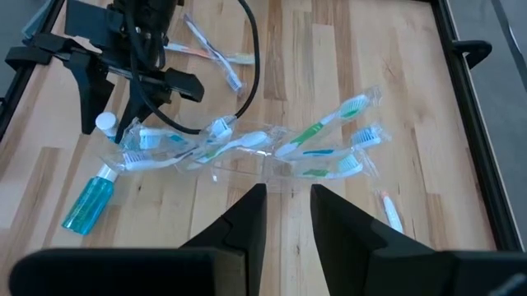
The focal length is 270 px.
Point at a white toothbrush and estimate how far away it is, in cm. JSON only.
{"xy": [257, 138], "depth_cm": 23.8}
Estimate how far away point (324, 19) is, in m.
0.523
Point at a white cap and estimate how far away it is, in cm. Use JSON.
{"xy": [107, 124], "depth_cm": 29.8}
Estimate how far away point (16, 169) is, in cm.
35.3
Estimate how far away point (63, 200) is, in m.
0.347
